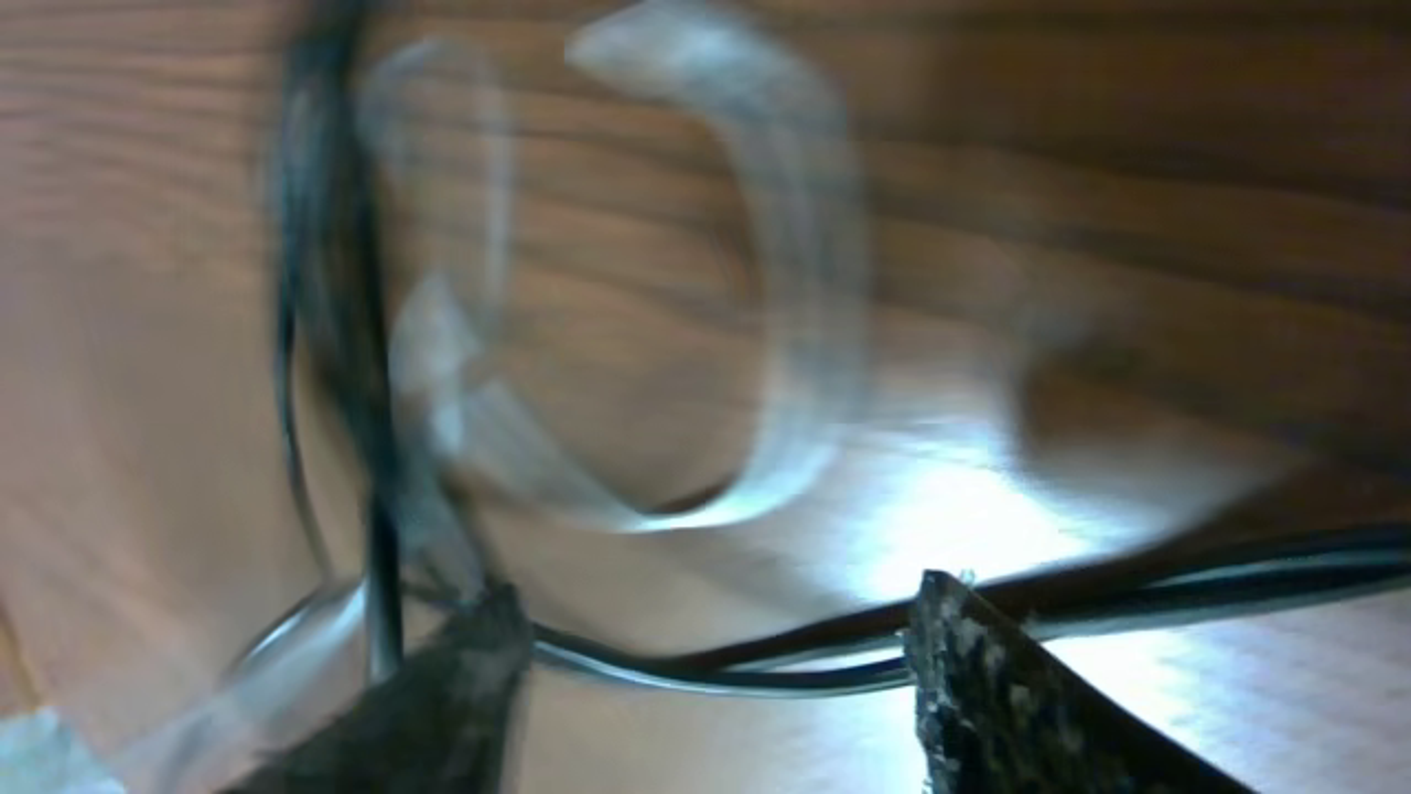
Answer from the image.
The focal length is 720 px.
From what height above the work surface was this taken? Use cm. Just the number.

11.4

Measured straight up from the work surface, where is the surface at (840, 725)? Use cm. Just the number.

0.0

